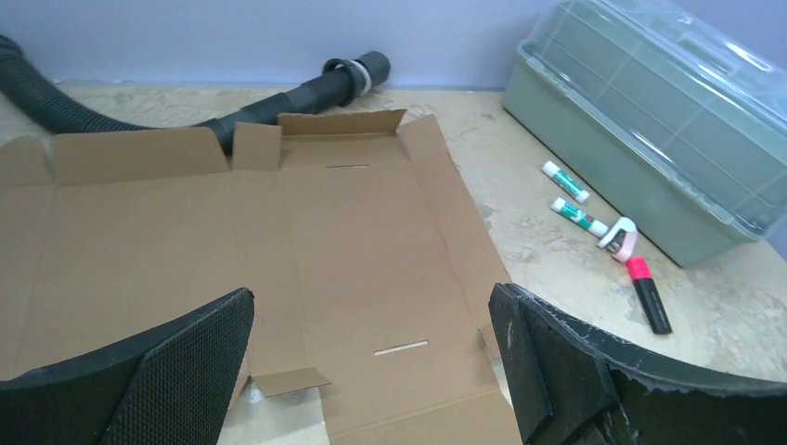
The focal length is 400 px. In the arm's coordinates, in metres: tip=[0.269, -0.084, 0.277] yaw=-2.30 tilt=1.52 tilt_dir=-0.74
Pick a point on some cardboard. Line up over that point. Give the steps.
Cardboard: pixel (334, 224)
Where the gripper would land: (328, 435)
Error right in the picture ~ -0.017 m
Error up in the picture ~ 0.230 m
Picture right, in the arm's axes = (cos(yaw), sin(yaw)) = (cos(-2.30), sin(-2.30)) = (-0.666, -0.746)
Picture up, in the arm's axes = (-sin(yaw), cos(yaw)) = (0.746, -0.666)
Move = error right * picture right + error up * picture up = -0.017 * (-0.666, -0.746) + 0.230 * (0.746, -0.666) = (0.183, -0.140) m
Goal = tip + move = (0.269, -0.084) + (0.183, -0.140) = (0.452, -0.224) m
Length of the move = sqrt(0.183**2 + (-0.140)**2) = 0.230 m
Lined up before moving (within 0.02 m)? 0.230 >= 0.02, so no
